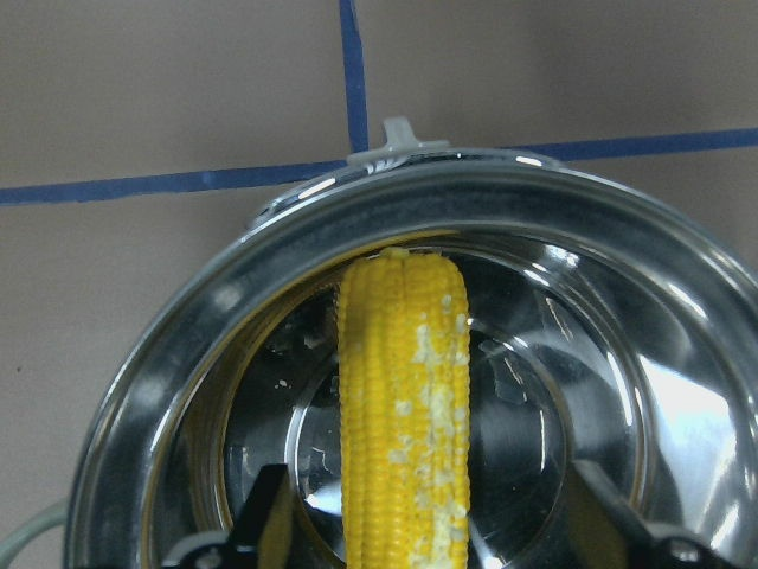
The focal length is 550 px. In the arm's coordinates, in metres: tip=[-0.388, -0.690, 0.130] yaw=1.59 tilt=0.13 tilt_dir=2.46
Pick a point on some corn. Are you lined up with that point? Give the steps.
Corn: at (400, 305)
Going straight down, the gripper lands at: (408, 443)
Error right in the image ≈ -0.002 m
Error up in the image ≈ 0.051 m
Image right, in the arm's axes = (cos(yaw), sin(yaw)) = (cos(1.59), sin(1.59)) = (-0.019, 1.000)
Image up, in the arm's axes = (-sin(yaw), cos(yaw)) = (-1.000, -0.019)
Move = error right × image right + error up × image up = -0.002 × (-0.019, 1.000) + 0.051 × (-1.000, -0.019) = (-0.051, -0.003) m
Target = tip + move = (-0.388, -0.690) + (-0.051, -0.003) = (-0.439, -0.693) m
Distance to move = √((-0.051)² + (-0.003)²) = 0.051 m
Lined up (within 0.02 m)? 0.051 ≥ 0.02, so no
